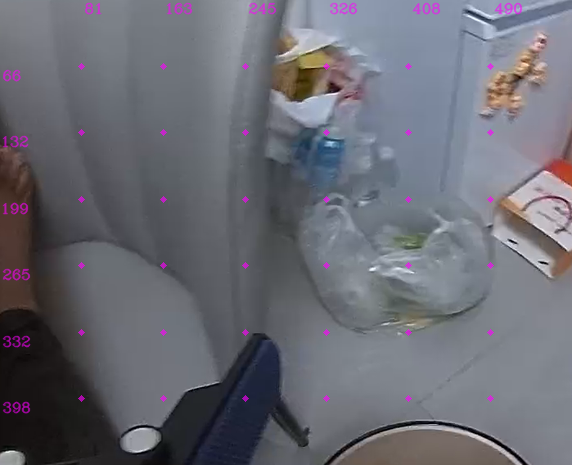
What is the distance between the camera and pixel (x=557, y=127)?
105 cm
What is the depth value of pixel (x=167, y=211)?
52 cm
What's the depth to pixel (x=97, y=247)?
64 cm
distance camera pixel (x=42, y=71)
52 cm
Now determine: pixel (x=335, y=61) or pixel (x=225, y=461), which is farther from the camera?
pixel (x=335, y=61)
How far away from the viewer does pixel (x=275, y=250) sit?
118 cm
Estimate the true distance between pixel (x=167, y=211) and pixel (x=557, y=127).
96 cm
